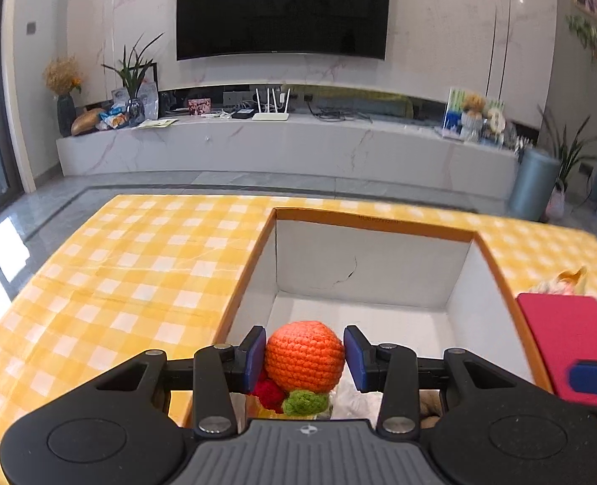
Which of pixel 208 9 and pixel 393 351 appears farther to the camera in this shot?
pixel 208 9

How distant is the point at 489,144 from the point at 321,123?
1017mm

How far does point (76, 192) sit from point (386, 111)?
2.036 m

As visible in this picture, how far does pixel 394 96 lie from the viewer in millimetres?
1678

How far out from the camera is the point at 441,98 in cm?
162.1

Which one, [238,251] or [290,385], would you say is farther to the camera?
[238,251]

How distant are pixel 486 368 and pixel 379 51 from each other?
178.2cm

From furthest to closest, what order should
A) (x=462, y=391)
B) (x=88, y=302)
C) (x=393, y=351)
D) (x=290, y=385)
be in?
(x=88, y=302) > (x=290, y=385) > (x=393, y=351) > (x=462, y=391)

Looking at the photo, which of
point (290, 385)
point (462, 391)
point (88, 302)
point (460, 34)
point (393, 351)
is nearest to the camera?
point (462, 391)

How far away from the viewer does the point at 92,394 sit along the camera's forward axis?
2.40 inches

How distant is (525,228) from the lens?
52.8 centimetres

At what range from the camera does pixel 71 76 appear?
160.0 cm

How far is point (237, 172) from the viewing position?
1778 mm

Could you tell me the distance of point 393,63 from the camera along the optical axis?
61.01 inches

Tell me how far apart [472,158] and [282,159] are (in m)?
1.079

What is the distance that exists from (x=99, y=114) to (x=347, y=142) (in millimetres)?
1682

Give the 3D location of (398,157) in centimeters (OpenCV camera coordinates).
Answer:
(54.1, -47.0, 161.5)

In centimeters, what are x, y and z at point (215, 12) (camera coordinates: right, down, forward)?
(-48.1, -132.3, 139.2)

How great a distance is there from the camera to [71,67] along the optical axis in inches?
62.28

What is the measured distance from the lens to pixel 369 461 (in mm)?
49

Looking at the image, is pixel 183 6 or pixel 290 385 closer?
pixel 290 385

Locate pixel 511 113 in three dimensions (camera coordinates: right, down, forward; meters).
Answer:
(1.361, -0.860, 1.563)

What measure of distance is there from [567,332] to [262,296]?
0.273 metres
